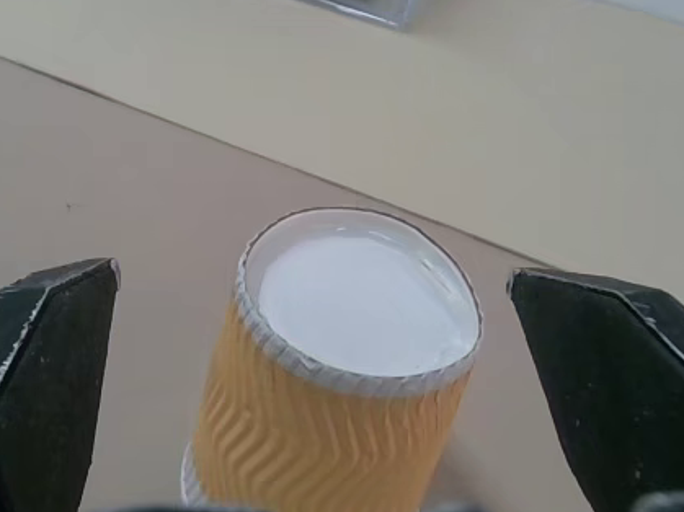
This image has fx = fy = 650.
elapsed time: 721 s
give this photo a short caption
orange ripple cup between gripper fingers

Camera distance of pixel column 77, row 428?
7.5 centimetres.

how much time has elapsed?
721 s

Estimate the distance between the camera and the cup located at column 342, row 366.
11.5 centimetres.

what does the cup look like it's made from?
it looks like it's made of paper or cardboard.

From this vantage point, how far off is pixel column 93, row 199?
24.6 centimetres.

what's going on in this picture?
a ribbed orange cup with a white rim sits tilted in view between two dark gripper fingers, above a flat beige surface.

